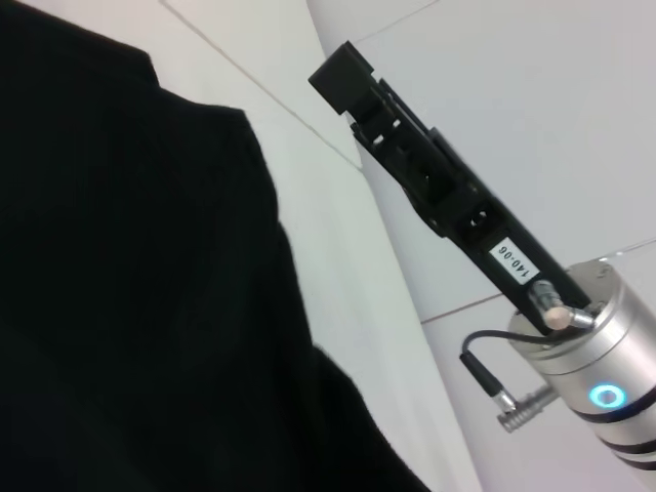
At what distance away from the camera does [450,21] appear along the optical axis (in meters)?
0.793

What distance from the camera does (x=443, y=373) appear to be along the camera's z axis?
754mm

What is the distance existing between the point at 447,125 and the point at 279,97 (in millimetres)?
298

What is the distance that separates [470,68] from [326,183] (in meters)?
0.305

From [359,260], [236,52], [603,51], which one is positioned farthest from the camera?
[603,51]

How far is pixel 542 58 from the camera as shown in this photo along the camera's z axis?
29.49 inches

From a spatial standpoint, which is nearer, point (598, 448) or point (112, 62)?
point (112, 62)

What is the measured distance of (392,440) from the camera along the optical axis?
0.480 meters

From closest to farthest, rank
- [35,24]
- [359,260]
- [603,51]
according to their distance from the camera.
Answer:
[35,24] → [359,260] → [603,51]

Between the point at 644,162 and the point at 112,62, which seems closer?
the point at 112,62

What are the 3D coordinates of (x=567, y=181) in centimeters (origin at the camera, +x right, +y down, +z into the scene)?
(28.4, -7.9, 72.6)

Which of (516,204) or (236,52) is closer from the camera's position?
(236,52)

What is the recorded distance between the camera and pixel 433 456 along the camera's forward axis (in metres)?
0.571

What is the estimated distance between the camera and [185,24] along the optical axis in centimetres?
42.0

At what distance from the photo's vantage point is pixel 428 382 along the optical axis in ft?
2.181

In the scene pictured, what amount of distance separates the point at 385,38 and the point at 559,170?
28.2 centimetres

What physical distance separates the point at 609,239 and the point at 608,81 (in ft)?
0.597

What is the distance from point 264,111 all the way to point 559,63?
41.7cm

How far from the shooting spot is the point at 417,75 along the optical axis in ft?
2.634

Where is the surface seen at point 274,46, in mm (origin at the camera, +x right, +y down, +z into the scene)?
(-45, -198, 610)

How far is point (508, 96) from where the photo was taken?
75.9 cm

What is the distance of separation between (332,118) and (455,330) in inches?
11.56

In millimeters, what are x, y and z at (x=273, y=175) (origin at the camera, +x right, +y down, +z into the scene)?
(-35, -56, 464)
